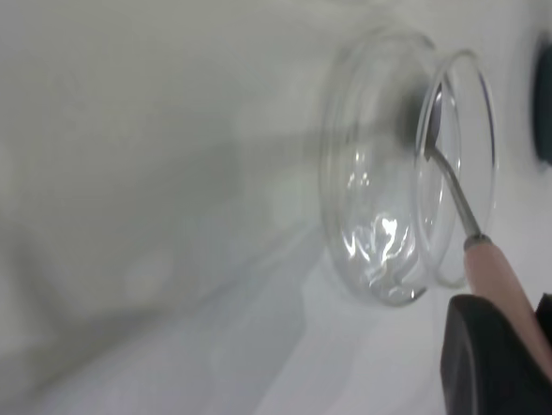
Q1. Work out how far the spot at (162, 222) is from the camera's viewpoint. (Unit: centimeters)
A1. Its depth is about 11.7 centimeters.

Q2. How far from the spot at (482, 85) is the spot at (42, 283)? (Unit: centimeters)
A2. That's roughly 23.2 centimeters.

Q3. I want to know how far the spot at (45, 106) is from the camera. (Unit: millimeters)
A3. The spot at (45, 106) sits about 96 millimeters away.

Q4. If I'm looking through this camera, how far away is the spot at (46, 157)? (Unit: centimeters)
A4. Somewhere near 9.6 centimeters.

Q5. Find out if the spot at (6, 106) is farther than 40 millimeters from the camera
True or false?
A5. True.

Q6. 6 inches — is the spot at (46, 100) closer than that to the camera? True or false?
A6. True.

